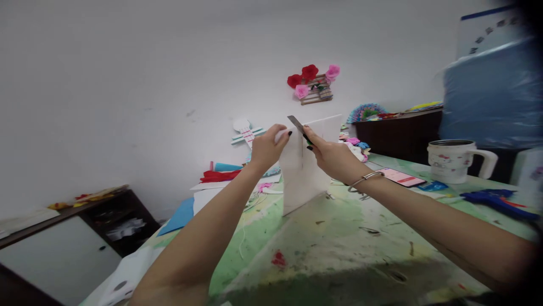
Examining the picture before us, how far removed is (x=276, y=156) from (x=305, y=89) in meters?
0.862

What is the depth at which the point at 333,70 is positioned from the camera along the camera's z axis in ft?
2.766

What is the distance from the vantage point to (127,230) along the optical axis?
1166mm

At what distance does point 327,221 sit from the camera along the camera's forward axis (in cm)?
40.7

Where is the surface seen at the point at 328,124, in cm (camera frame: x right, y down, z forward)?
(14.3, -9.9, 34.3)

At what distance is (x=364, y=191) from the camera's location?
188 millimetres

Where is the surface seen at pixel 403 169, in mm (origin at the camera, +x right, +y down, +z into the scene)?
(581, 93, 592)

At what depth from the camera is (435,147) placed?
45.6 centimetres

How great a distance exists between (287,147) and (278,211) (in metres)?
0.370

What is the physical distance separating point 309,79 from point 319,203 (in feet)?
3.191

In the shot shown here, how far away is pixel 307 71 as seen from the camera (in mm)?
840

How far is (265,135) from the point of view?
24.9cm

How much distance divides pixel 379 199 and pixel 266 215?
422 mm

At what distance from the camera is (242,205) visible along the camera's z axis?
22.0cm

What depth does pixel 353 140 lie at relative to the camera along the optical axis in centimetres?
87.7

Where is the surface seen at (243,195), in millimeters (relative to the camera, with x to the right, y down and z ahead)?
(-49, 89, 216)
